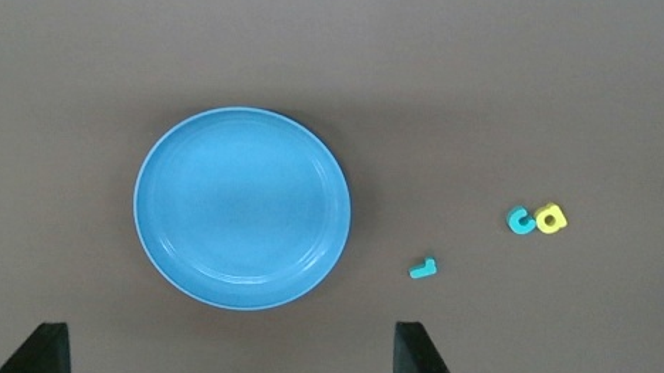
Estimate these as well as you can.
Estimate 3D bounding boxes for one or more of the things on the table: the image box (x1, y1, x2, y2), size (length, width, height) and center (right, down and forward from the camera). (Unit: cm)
blue plate: [133, 108, 350, 311]; [19.3, 18.9, 2.1]; [-8.4, 2.1, 51.2] cm

